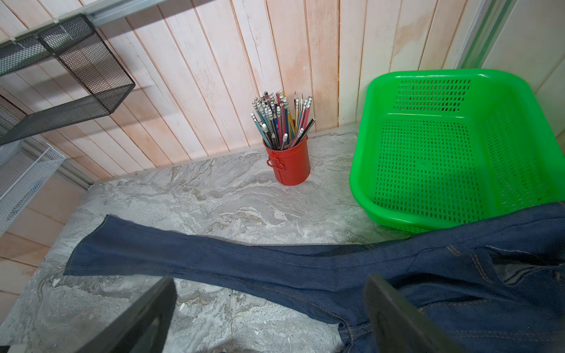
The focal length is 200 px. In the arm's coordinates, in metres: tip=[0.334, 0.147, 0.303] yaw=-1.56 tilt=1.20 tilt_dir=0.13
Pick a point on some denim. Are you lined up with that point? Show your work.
Denim: at (479, 275)
Spot straight below the gripper: (323, 337)
Offset right in the picture ≈ 0.207 m
Offset up in the picture ≈ 0.052 m
Picture right, in the arm's axes = (cos(yaw), sin(yaw)) = (cos(-1.56), sin(-1.56)) = (0.011, -1.000)
Picture up, in the arm's axes = (-sin(yaw), cos(yaw)) = (1.000, 0.011)
Move = offset right × picture right + offset up × picture up = 0.207 × (0.011, -1.000) + 0.052 × (1.000, 0.011) = (0.054, -0.206) m
New position = tip + move = (0.334, 0.147) + (0.054, -0.206) = (0.388, -0.059) m
Distance to move = √(0.054² + (-0.206)²) = 0.213 m
Lined up (within 0.02 m)? 0.213 ≥ 0.02, so no
